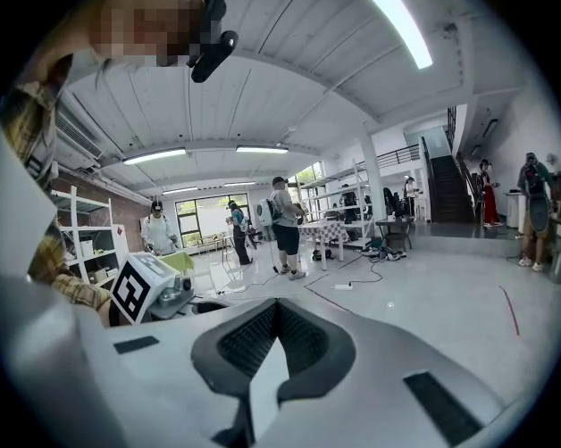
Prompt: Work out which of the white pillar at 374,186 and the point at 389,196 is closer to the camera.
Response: Closer: the white pillar at 374,186

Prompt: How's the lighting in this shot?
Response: Bright, from ceiling tube lights and windows

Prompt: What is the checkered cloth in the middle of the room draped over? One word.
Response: Table

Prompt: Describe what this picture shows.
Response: A wide fisheye view over a gripper of a bright workshop-like room with several people standing around, white shelves, tables and a staircase at the back.

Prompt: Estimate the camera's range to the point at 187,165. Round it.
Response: Roughly 3.1 metres from the viewpoint.

